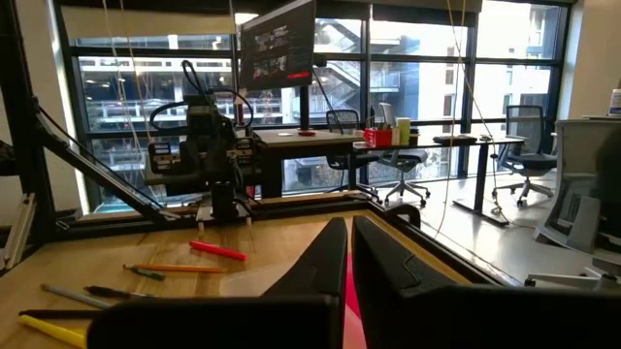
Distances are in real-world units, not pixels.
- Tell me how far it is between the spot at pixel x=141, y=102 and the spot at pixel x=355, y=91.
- 88.7 inches
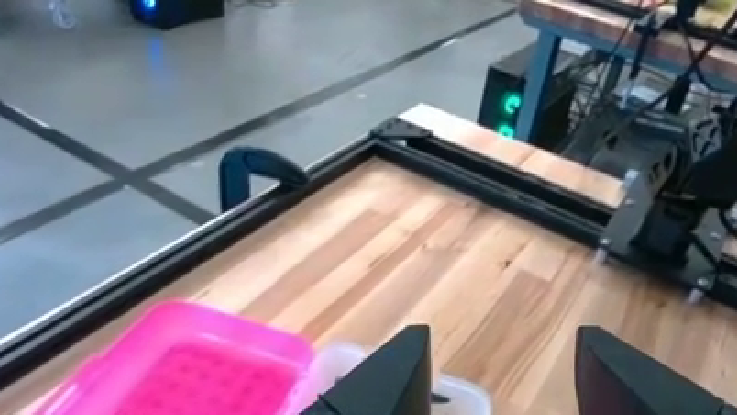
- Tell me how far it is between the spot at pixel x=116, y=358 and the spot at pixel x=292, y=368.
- 5.0 inches
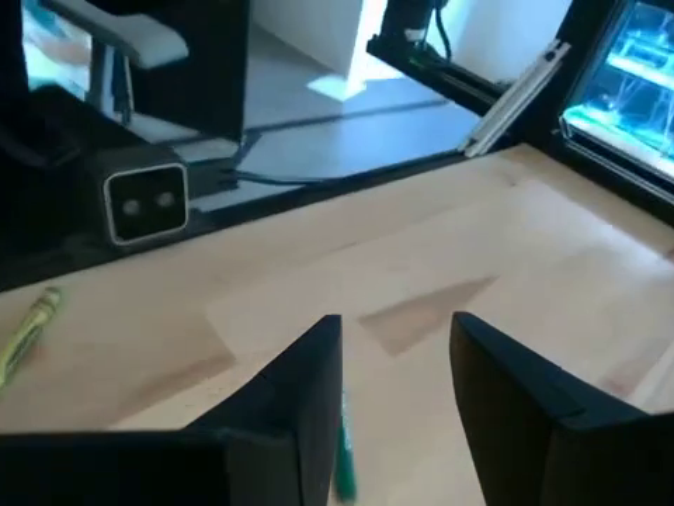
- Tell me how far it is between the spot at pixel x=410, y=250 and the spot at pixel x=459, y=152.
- 7.0 inches
